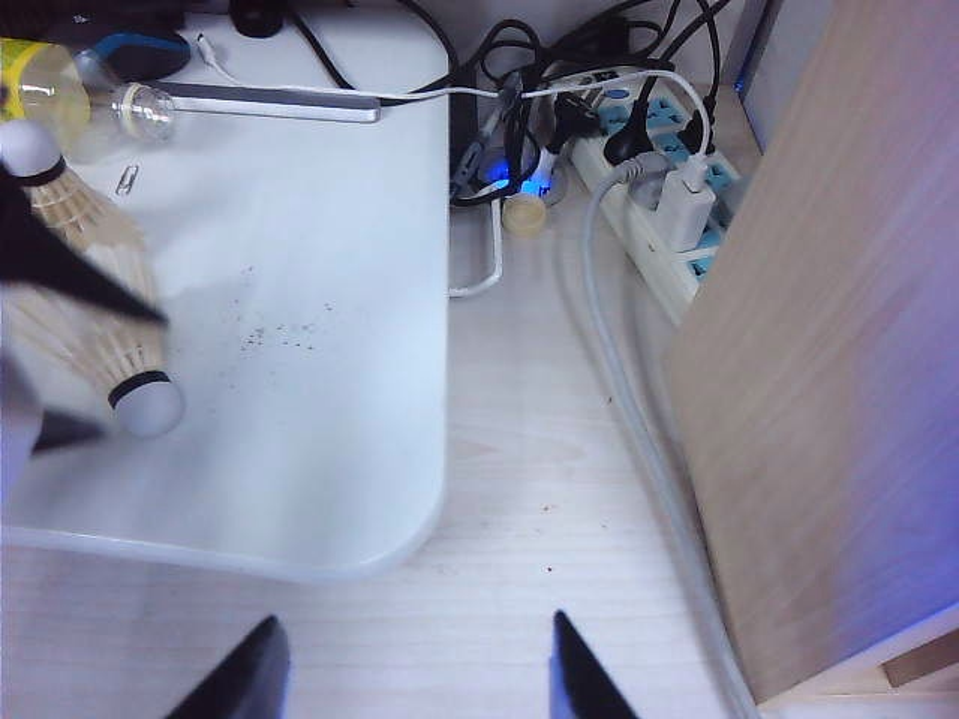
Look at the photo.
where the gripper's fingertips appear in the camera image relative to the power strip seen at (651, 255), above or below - below
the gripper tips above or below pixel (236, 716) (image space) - above
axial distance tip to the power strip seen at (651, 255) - 36.6 cm
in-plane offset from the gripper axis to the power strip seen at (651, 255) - right by 11.0 cm / down by 9.9 cm
